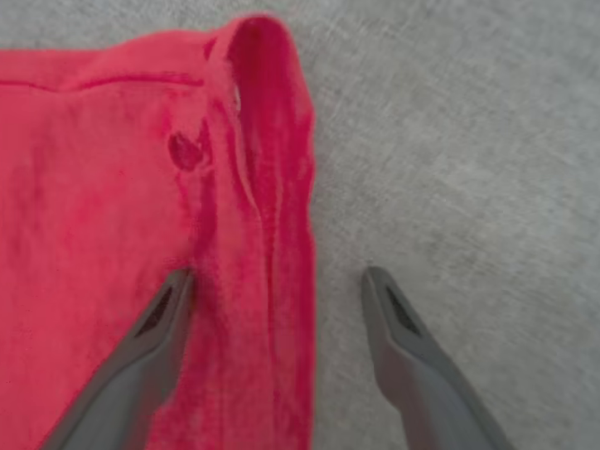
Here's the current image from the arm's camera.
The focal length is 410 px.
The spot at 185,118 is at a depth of 115 mm.
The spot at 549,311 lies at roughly 118 mm from the camera.
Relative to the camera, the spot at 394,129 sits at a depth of 118 mm.
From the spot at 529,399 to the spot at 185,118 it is 124 mm.
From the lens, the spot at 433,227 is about 117 mm away.
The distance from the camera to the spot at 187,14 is 117 mm.
